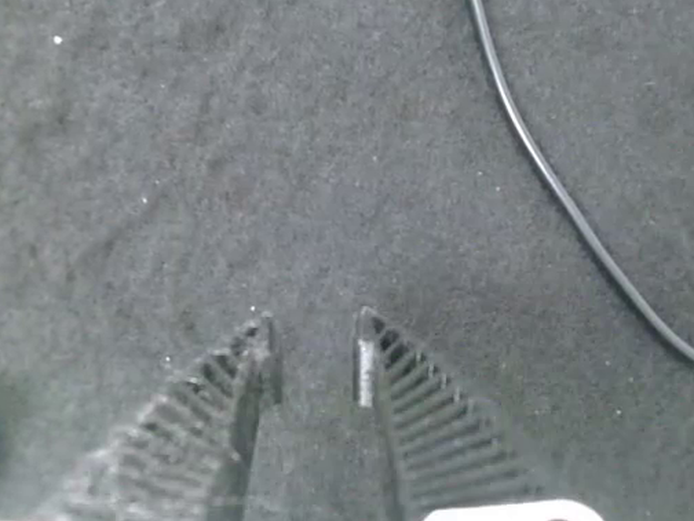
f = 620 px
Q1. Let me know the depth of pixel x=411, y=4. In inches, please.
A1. 6.2

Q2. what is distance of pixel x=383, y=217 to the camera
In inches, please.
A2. 6.1

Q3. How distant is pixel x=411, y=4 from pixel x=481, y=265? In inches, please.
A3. 2.7

